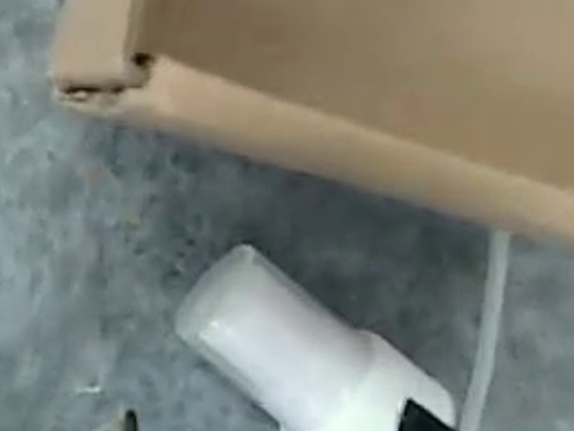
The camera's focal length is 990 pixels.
**Question:** So is the spot at (119,366) further from the camera than 80 mm, would you say?
(A) Yes (B) No
**Answer:** (A)

**Question:** How far off is the spot at (495,185) from whoever took this picture?
(A) 35 mm (B) 63 mm (C) 205 mm (D) 114 mm
**Answer:** (D)

**Question:** Please tell me the depth of the spot at (374,16) as seen from the camera.
(A) 110 mm (B) 170 mm (C) 262 mm
**Answer:** (B)

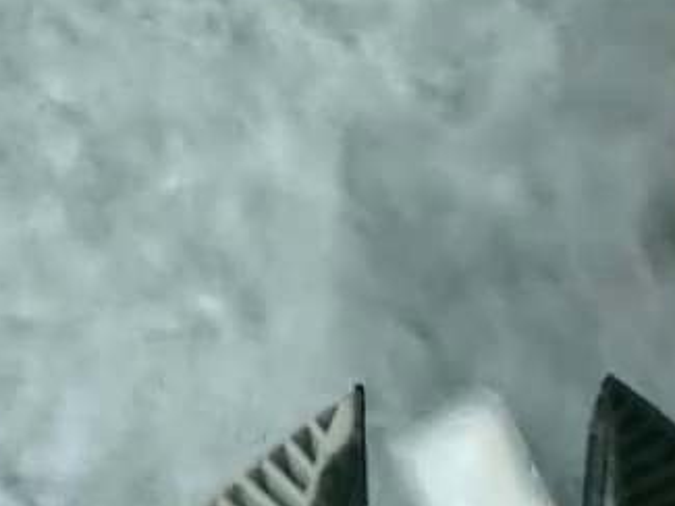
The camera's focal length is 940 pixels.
**Question:** So is the spot at (42,79) further from the camera than 400 mm, would you say?
(A) No (B) Yes
**Answer:** (A)

**Question:** How far off is the spot at (264,299) from whoever took this picture?
(A) 335 mm (B) 222 mm (C) 146 mm (D) 507 mm
**Answer:** (C)

**Question:** Please tell me the depth of the spot at (565,225) as seen from the camera.
(A) 85 mm (B) 143 mm
**Answer:** (B)

